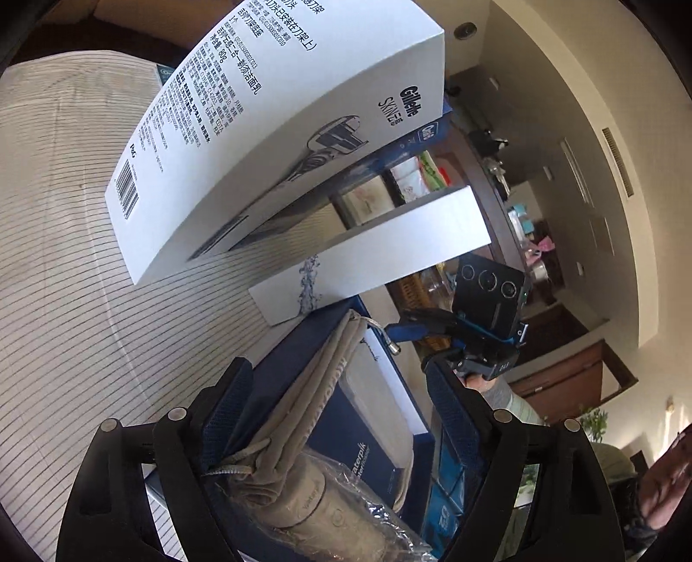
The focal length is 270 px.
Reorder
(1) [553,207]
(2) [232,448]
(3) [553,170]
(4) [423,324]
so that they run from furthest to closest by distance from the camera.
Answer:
(1) [553,207], (3) [553,170], (4) [423,324], (2) [232,448]

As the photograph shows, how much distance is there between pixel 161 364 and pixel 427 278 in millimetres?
556

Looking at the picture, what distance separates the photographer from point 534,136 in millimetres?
2607

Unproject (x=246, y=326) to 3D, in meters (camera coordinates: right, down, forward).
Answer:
(-0.080, 0.033, 0.216)

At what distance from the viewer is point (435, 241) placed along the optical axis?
0.547 ft

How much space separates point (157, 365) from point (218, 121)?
0.143m

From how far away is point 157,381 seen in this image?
0.130m

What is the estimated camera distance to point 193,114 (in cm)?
8.5

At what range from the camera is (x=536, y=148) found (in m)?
2.733

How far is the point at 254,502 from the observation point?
0.071 metres

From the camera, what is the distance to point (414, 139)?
0.572 ft

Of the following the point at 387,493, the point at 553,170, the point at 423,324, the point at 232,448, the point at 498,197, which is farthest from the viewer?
the point at 553,170

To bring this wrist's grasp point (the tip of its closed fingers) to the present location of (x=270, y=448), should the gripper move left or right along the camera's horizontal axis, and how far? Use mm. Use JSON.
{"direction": "left", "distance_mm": 26}

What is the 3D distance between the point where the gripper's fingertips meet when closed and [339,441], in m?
0.065

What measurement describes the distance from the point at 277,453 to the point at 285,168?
123mm

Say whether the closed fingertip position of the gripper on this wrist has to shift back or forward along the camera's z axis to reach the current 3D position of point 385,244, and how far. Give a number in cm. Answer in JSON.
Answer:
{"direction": "forward", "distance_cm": 4.8}

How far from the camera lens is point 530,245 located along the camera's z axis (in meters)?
1.945

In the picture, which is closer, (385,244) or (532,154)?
(385,244)

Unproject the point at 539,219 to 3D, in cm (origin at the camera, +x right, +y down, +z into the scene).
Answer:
(348.2, -117.4, 360.5)

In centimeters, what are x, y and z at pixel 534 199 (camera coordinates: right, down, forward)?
(341.9, -153.8, 359.4)

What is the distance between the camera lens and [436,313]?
0.921 feet

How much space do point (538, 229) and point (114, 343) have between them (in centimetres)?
510.3

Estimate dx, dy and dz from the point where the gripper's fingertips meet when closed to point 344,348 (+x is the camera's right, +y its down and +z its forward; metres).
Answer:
(0.003, 0.003, 0.033)

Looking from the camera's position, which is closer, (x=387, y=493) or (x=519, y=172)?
(x=387, y=493)

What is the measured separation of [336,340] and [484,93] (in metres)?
4.887

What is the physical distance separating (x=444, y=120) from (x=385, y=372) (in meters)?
0.212

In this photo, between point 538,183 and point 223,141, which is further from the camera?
point 538,183
